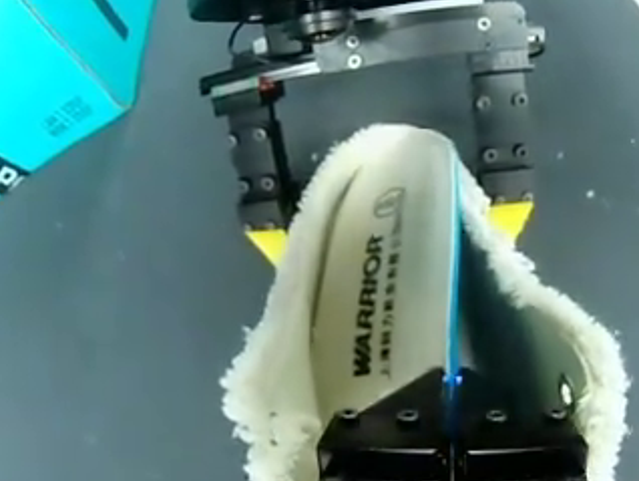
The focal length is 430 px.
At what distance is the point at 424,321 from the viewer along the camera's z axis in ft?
0.37

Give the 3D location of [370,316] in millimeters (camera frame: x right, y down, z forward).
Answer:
(15, 23, 127)

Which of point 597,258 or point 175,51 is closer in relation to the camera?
point 597,258

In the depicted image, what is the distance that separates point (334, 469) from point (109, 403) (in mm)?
201

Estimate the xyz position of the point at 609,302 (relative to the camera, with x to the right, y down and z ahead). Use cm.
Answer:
(13.6, 3.2, 16.7)

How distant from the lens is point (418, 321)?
0.12m

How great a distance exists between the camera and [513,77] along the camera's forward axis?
0.431 feet

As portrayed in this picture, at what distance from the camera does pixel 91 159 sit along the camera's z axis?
27.5 cm

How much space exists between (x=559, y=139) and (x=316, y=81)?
144 mm

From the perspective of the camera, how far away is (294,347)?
0.13m

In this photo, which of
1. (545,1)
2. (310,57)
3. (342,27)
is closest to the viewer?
(342,27)

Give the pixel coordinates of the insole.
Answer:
[368,300]

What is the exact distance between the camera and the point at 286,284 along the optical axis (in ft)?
0.45

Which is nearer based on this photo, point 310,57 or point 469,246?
point 469,246

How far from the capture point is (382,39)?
133 millimetres

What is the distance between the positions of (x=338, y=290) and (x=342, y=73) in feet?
0.50

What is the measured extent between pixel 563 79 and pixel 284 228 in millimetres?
179

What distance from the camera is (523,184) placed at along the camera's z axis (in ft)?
0.48
